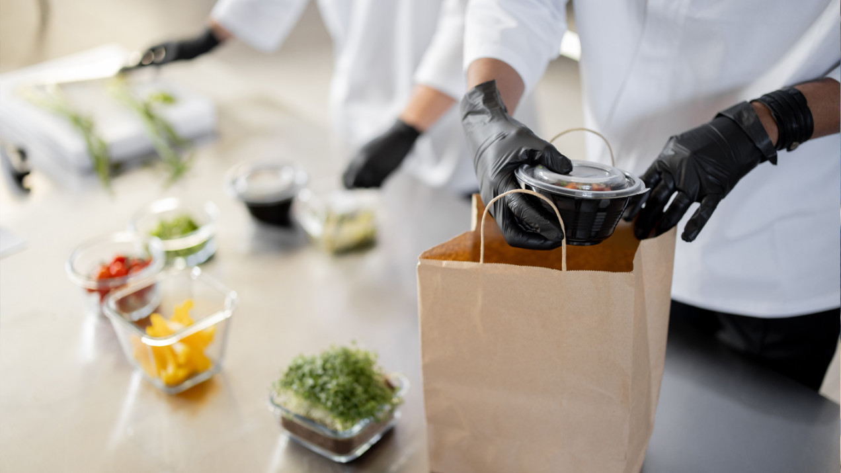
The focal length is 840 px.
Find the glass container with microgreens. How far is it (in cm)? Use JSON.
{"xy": [336, 402], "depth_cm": 94.9}
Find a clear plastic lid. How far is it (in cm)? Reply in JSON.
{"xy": [582, 181], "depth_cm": 86.9}
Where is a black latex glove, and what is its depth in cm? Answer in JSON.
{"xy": [501, 165], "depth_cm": 96.0}
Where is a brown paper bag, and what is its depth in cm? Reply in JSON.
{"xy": [543, 352], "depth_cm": 87.9}
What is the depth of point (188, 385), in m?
1.093
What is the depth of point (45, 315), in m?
1.222
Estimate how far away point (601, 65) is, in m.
1.182
